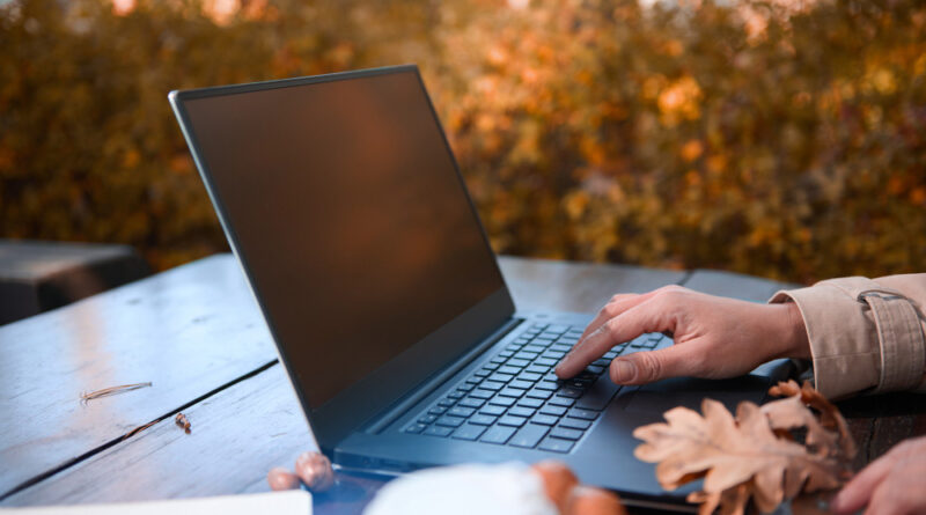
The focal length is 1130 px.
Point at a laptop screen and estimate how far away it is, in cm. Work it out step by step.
Pixel: (344, 218)
Endpoints: (274, 88), (434, 363)
Span in pixels = √((434 − 274)² + (363 − 88)²) = 318 px
True span ≈ 21.9 cm
Depth = focal length × true span / span in pixels = 1130 × 21.9 / 318 = 77.8 cm
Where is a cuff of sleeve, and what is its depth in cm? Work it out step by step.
Pixel: (837, 339)
Endpoints: (813, 286), (861, 389)
Span in pixels = √((861 − 813)² + (389 − 286)²) = 114 px
True span ≈ 7.7 cm
Depth = focal length × true span / span in pixels = 1130 × 7.7 / 114 = 76.3 cm
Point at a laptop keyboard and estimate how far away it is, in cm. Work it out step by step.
Pixel: (528, 394)
Endpoints: (403, 431), (658, 343)
Span in pixels = √((658 − 403)² + (431 − 343)²) = 270 px
True span ≈ 17.7 cm
Depth = focal length × true span / span in pixels = 1130 × 17.7 / 270 = 74.1 cm
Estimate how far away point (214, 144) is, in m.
0.697
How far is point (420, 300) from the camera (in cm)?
82.7
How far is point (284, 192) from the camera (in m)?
0.734
